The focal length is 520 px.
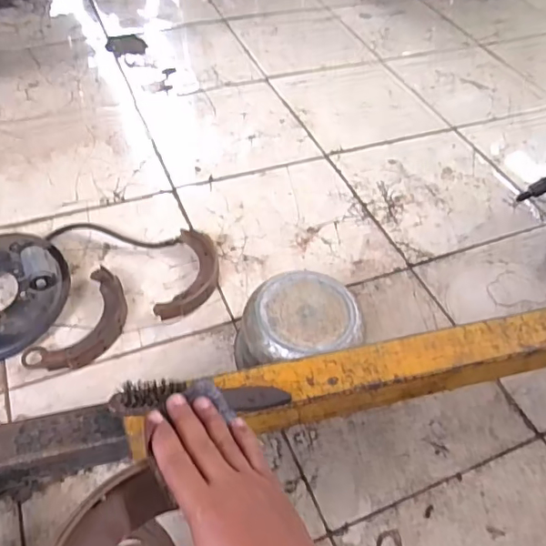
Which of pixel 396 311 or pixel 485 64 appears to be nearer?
pixel 396 311

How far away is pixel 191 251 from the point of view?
1.103 m

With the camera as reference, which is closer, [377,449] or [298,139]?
[377,449]

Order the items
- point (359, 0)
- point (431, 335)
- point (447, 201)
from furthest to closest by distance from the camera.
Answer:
point (359, 0) > point (447, 201) > point (431, 335)

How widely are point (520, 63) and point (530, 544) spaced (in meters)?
1.554

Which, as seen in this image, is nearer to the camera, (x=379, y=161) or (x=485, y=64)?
(x=379, y=161)

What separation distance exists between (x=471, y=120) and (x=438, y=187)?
0.338 metres

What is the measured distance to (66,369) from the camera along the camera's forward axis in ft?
2.951

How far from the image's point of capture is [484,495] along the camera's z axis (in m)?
0.820

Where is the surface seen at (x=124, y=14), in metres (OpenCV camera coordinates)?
(-0.523, -0.909, 1.836)

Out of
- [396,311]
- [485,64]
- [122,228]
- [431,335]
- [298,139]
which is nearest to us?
[431,335]

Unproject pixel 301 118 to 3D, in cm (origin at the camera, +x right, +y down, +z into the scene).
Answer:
(8.0, -43.2, 146.5)

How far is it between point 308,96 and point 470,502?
116.1 cm

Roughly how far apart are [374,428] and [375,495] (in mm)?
111

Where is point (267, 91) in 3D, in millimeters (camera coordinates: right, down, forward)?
(-15, -536, 1543)

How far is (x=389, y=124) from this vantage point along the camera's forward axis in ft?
4.828

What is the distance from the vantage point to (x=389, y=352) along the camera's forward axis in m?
0.785

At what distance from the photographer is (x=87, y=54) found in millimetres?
1651

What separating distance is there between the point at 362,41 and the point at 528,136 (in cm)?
63.9

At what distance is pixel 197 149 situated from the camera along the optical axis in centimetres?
134.5

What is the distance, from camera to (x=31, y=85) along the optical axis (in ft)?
4.927

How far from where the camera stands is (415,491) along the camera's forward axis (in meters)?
0.816

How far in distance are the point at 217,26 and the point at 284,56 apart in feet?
0.947
